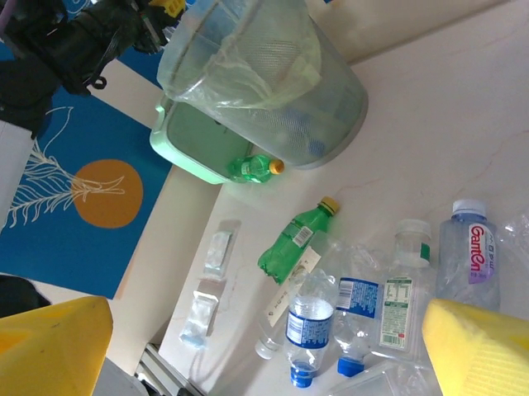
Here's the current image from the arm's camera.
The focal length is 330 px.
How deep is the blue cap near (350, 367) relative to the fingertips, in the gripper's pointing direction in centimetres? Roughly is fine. 18cm
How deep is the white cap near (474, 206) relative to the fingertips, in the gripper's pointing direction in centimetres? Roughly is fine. 24cm
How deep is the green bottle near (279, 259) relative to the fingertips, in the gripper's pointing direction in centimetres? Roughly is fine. 34cm
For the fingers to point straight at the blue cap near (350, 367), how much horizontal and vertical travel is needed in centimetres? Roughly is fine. right: 10cm / down: 28cm
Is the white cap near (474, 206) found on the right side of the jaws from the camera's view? yes
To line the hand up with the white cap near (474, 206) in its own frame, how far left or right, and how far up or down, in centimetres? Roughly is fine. right: 23cm / down: 9cm
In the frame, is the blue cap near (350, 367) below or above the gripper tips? below
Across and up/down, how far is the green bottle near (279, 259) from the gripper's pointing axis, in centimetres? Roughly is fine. right: 2cm / down: 24cm
